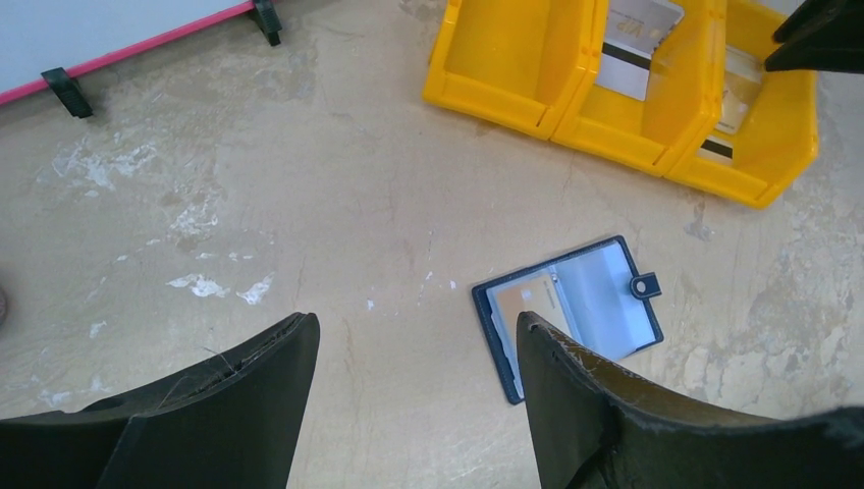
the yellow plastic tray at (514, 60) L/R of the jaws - right
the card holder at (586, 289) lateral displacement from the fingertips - right 14.0cm
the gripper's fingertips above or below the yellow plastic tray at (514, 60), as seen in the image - below
